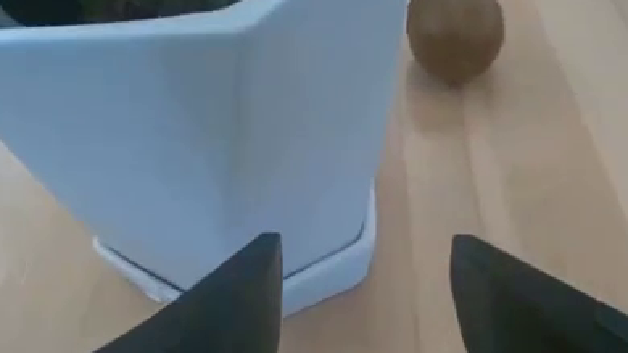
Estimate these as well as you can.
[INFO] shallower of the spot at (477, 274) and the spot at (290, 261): The spot at (477, 274)
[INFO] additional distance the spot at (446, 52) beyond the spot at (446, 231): 5.0 cm
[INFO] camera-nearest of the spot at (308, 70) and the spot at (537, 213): The spot at (308, 70)
